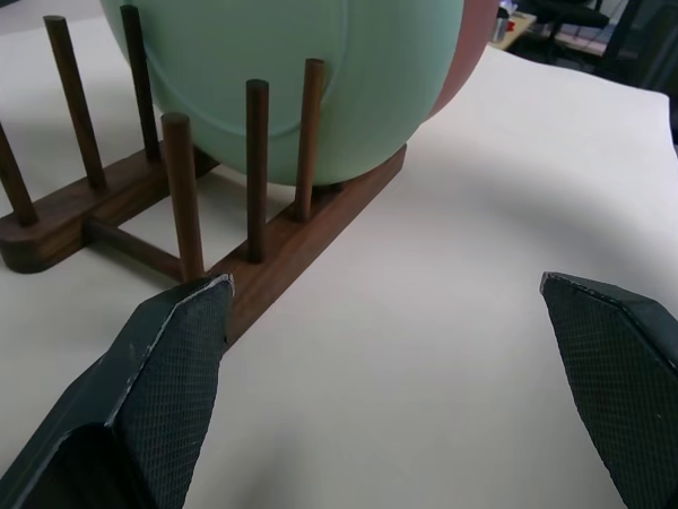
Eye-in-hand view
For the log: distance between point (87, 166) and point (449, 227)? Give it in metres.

Straight line: 0.200 m.

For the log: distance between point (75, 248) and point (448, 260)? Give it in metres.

Straight line: 0.189 m.

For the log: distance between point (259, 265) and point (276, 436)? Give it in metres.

Straight line: 0.073 m.

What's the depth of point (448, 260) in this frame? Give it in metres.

Roughly 0.247 m.

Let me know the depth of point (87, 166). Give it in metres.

Close to 0.222 m.

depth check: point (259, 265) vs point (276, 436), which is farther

It would be point (259, 265).

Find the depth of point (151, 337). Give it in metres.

Around 0.067 m.

